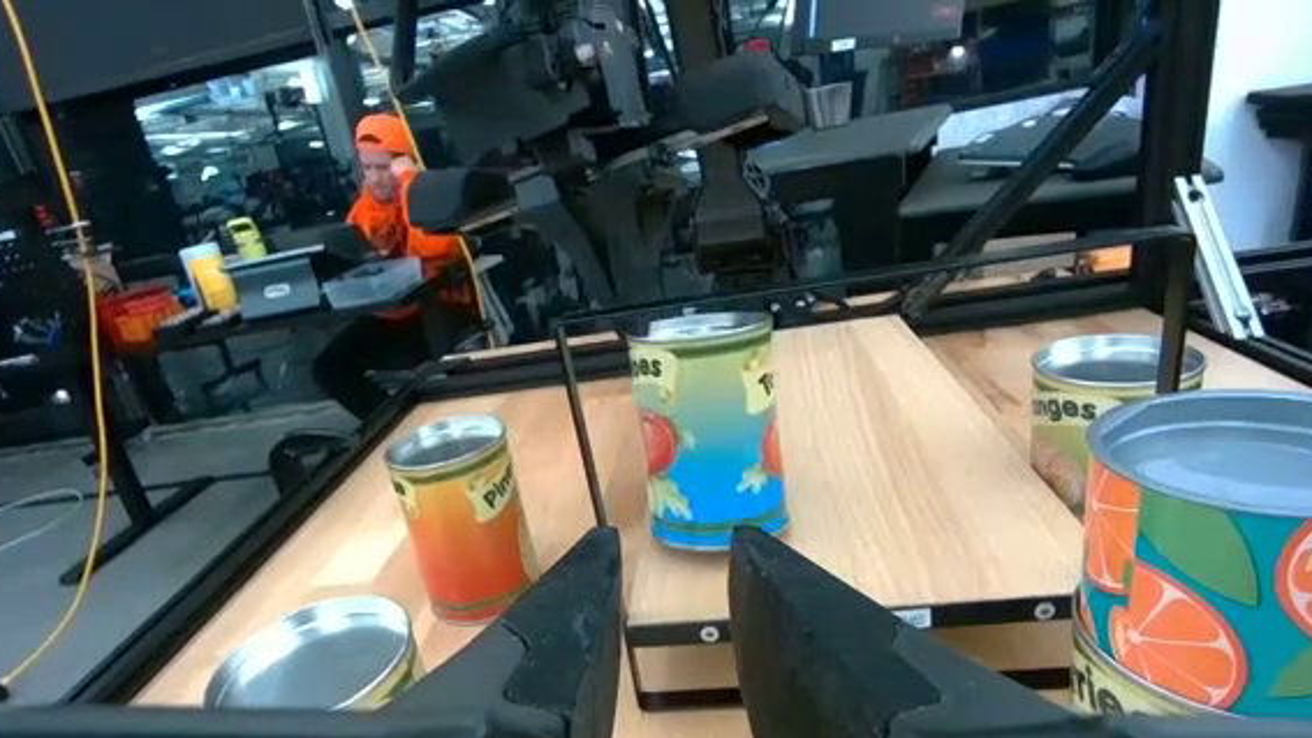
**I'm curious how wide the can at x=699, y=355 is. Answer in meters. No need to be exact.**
About 0.06m.

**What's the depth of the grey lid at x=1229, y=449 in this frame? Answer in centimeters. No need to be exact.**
About 18cm.

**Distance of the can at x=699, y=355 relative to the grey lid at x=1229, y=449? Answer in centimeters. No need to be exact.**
About 18cm.

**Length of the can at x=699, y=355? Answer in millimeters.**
About 109mm.

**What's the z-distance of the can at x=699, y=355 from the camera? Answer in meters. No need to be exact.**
About 0.31m.

